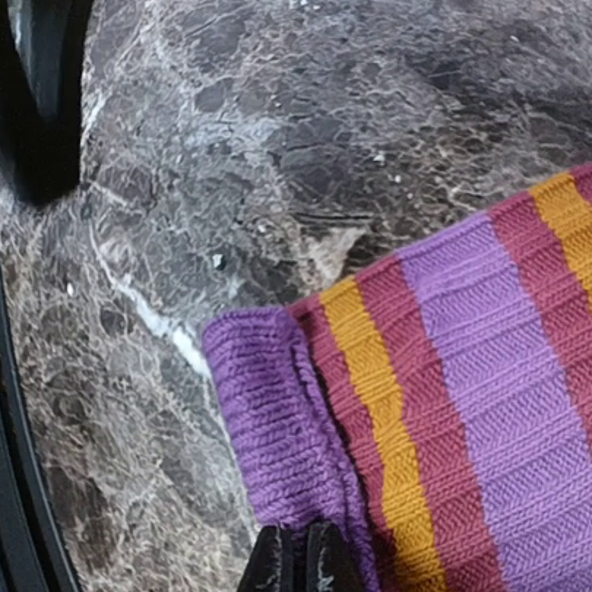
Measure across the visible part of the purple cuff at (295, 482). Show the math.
Real size ≈ 2.1 cm
Opposite edges: (251, 497), (351, 464)
Apparent size = √((351 − 251)² + (497 − 464)²) = 105 px
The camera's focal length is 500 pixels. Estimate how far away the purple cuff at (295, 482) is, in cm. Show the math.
Depth = focal length × real size ÷ apparent size = 500 × 2.1 ÷ 105 = 10.0 cm
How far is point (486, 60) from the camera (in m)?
0.117
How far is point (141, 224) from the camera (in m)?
0.164
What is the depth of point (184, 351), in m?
0.136
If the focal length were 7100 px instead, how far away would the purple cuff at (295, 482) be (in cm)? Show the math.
Depth = focal length × real size ÷ apparent size = 7100 × 2.1 ÷ 105 = 142.0 cm
